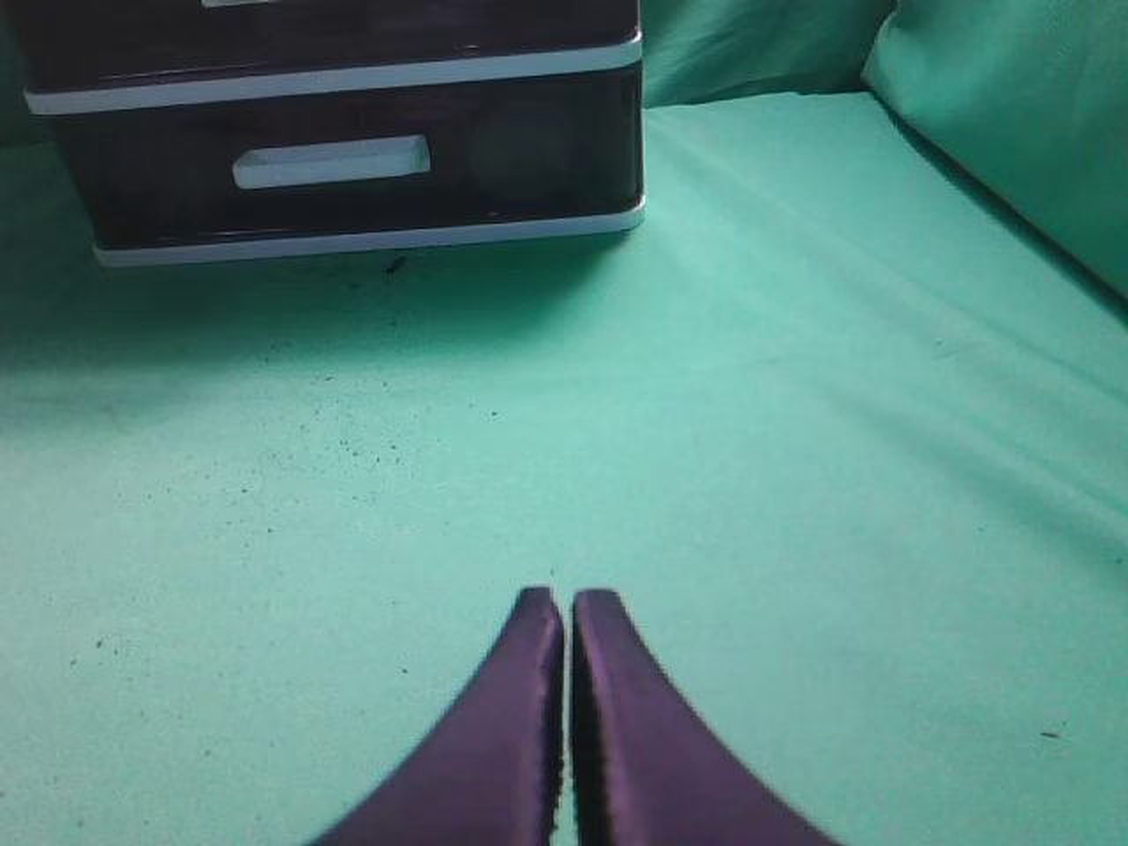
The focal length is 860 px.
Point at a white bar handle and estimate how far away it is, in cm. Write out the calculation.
Pixel: (378, 157)
Endpoints: (233, 171), (430, 154)
Span in the image = sqrt((430 - 233)^2 + (171 - 154)^2) = 198 px
Real span: about 10.4 cm
Depth = focal length * real span / span in the image = 860 * 10.4 / 198 = 45.2 cm
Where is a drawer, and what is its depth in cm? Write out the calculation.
Pixel: (80, 44)
Endpoints: (22, 46), (596, 46)
Span in the image = 596 - 22 = 574 px
Real span: about 29.5 cm
Depth = focal length * real span / span in the image = 860 * 29.5 / 574 = 44.2 cm
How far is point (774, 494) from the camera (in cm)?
32.2
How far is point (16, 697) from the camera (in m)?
0.287
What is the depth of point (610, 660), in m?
0.094
